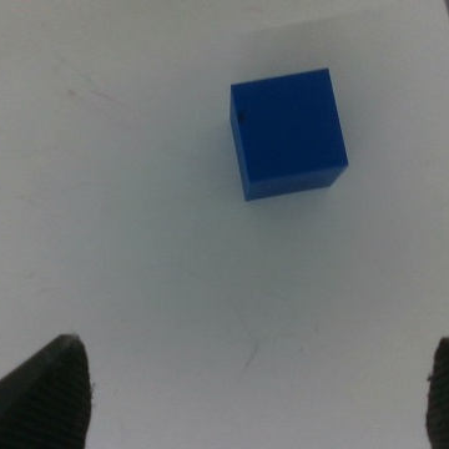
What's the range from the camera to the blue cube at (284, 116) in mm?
270
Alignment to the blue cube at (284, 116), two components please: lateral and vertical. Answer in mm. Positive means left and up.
-20, +28
